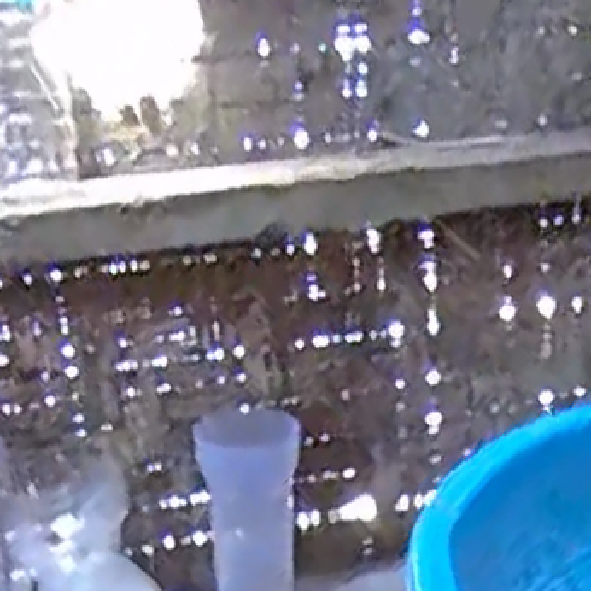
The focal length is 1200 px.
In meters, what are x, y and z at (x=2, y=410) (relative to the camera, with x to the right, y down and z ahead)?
(-0.223, 0.087, 0.899)

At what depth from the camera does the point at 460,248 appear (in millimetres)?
956

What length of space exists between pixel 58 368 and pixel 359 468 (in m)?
0.268

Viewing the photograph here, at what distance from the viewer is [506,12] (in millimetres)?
917

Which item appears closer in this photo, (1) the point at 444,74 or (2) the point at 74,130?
(2) the point at 74,130

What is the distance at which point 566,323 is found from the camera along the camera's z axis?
100.9cm

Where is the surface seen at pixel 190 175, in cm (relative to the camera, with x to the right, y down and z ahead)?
(-7.3, -8.3, 84.4)

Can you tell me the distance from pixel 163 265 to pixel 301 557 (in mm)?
282

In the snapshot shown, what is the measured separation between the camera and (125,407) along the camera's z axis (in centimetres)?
92.2

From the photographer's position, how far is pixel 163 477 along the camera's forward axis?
950mm

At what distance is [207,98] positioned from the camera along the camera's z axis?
0.863 m

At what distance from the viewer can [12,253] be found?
81.5 cm

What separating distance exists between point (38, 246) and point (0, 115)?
91 mm

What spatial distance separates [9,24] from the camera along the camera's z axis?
0.776m

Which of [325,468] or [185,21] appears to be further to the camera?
[325,468]

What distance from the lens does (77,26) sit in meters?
0.802

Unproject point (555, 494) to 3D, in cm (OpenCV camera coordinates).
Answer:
(13.9, 10.7, 65.0)

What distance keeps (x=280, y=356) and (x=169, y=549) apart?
18.6 centimetres

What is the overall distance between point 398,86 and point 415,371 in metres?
0.229

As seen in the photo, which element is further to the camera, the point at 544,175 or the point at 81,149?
the point at 544,175

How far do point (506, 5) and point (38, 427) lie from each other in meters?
0.468
